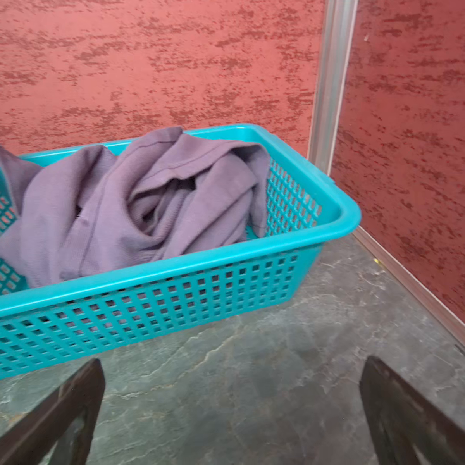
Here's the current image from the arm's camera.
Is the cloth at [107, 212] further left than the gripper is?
Yes

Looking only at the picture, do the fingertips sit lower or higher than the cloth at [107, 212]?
Lower

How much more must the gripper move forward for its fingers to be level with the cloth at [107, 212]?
13.1cm

